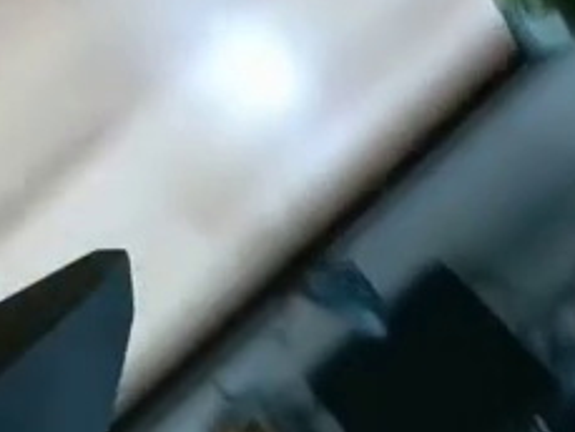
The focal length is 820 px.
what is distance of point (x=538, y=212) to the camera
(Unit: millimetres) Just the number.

2887

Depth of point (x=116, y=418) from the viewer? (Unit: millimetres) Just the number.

406

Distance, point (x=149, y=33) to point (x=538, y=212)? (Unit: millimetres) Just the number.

2790

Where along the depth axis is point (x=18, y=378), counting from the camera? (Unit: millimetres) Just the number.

79

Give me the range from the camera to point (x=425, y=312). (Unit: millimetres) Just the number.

2599

